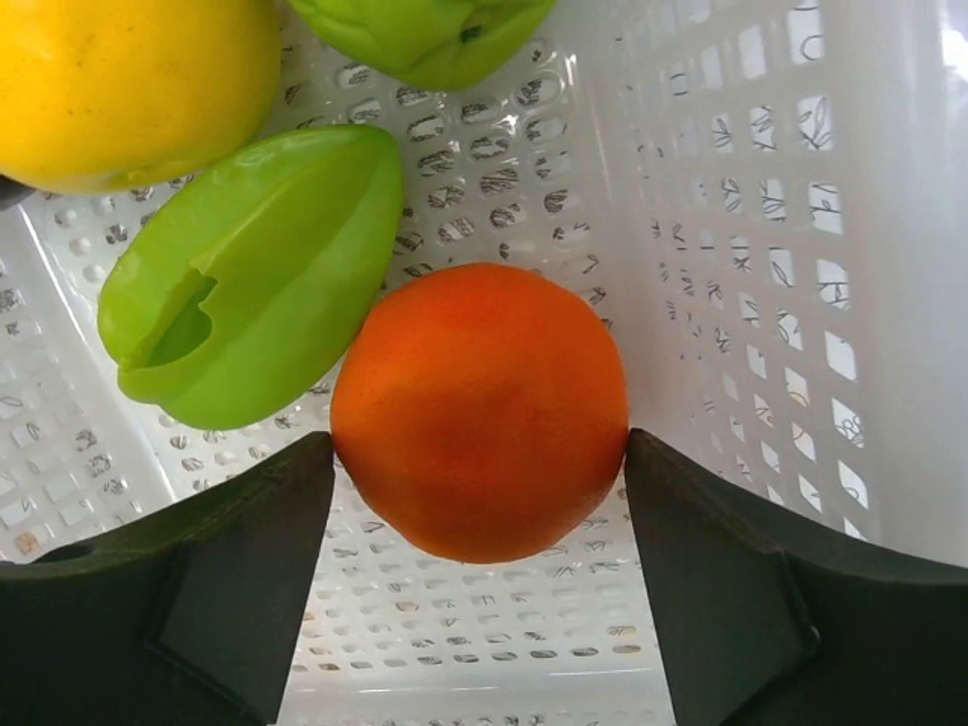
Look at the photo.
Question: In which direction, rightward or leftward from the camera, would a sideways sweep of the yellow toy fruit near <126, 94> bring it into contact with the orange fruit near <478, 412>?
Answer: rightward

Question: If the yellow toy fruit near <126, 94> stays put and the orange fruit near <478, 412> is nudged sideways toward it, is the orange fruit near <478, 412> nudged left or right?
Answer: left

